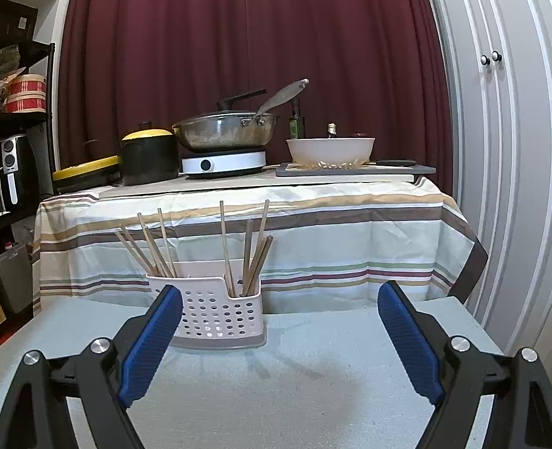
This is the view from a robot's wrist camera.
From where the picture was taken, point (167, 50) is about 38 inches away.
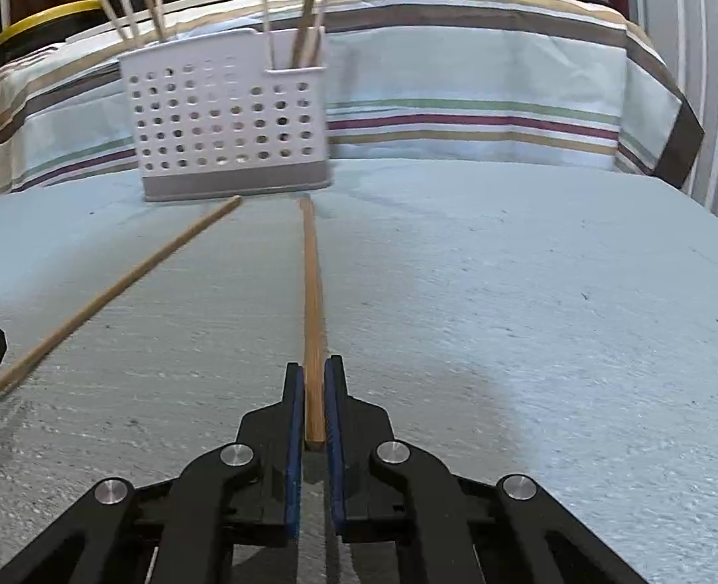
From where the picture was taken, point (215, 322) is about 7 inches away.
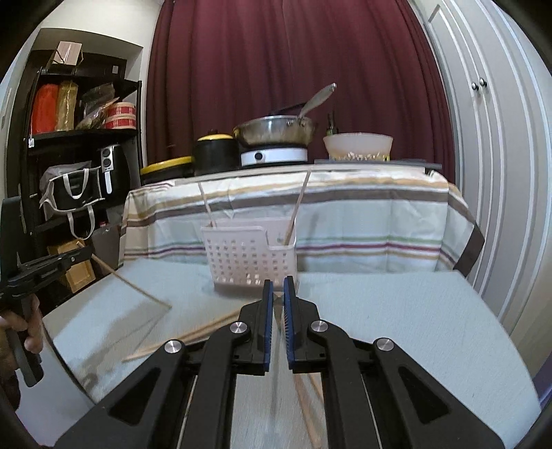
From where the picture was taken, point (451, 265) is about 17 inches away.
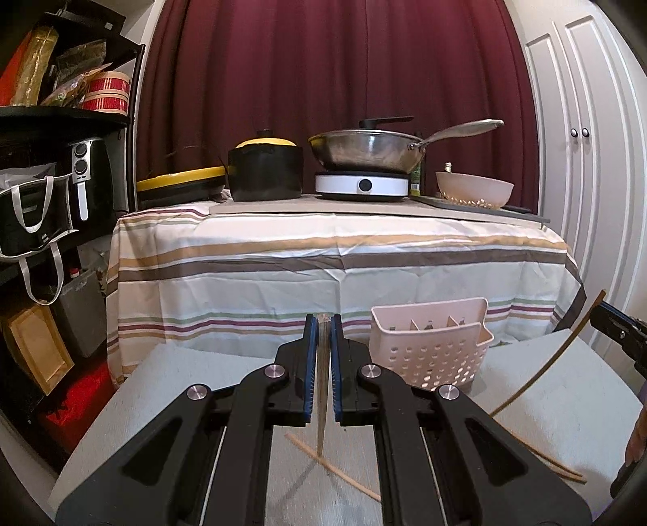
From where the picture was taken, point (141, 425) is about 9 inches away.
